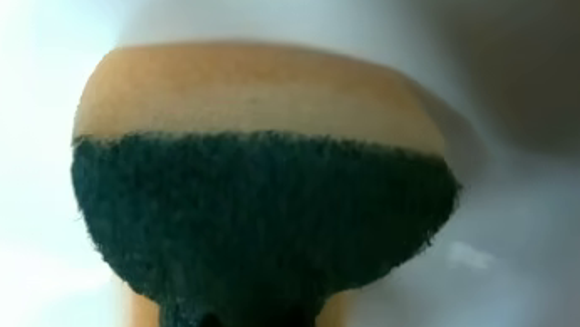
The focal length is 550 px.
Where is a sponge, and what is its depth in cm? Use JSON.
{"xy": [265, 185], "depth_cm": 8.8}
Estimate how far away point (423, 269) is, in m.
0.111
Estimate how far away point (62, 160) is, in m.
0.097
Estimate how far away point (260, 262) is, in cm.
8.8
